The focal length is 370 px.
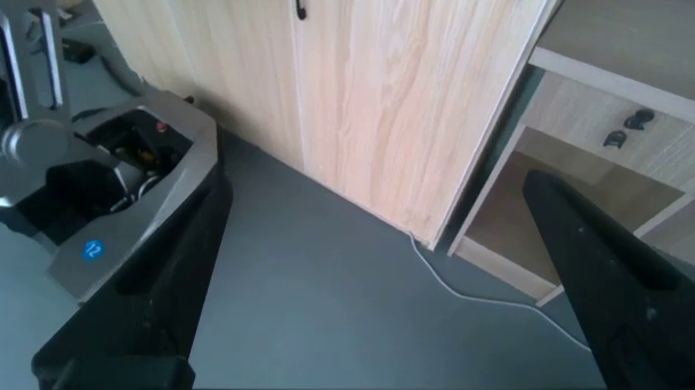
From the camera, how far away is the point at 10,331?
903 millimetres

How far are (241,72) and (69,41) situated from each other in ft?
3.21

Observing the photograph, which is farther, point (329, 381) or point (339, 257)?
point (339, 257)

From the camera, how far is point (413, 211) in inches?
37.71

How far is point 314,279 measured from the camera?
1025mm

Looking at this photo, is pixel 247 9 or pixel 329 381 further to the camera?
pixel 329 381

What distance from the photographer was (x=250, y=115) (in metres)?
1.08

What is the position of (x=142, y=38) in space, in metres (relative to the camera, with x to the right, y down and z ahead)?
(-0.616, -0.470, 1.123)

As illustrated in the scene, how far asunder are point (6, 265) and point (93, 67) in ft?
2.59

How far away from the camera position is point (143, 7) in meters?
1.01

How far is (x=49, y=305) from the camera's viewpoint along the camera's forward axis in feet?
3.09

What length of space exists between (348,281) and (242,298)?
28.4cm

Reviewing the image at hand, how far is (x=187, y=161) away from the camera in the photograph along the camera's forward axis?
3.151 ft

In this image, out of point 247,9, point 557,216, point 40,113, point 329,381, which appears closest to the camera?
point 557,216

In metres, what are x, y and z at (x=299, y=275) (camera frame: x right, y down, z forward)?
(-0.131, 0.220, 1.028)

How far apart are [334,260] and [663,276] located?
39.18 inches

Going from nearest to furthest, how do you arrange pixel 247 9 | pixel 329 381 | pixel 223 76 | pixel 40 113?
pixel 40 113 < pixel 247 9 < pixel 329 381 < pixel 223 76

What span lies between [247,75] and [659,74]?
2.687ft

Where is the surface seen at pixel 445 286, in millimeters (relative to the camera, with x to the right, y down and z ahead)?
(268, 253, 1041)

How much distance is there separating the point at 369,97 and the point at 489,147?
0.26 m

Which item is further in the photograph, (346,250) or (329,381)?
(346,250)

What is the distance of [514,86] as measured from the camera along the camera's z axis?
23.90 inches

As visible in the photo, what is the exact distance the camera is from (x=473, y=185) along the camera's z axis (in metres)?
0.92
